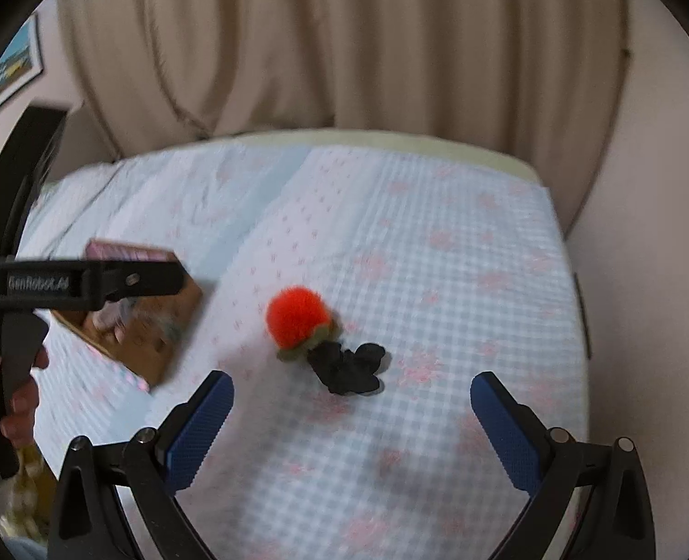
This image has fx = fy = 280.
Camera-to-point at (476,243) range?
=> ~39.1 centimetres.
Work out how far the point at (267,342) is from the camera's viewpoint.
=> ~33.4 centimetres.
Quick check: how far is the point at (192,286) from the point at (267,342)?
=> ~14.8 centimetres.
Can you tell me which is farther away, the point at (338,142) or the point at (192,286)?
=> The point at (338,142).
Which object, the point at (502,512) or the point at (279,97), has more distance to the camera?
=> The point at (279,97).
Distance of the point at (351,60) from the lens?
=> ~57.9 centimetres.
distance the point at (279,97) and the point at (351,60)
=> ~24.3 centimetres.
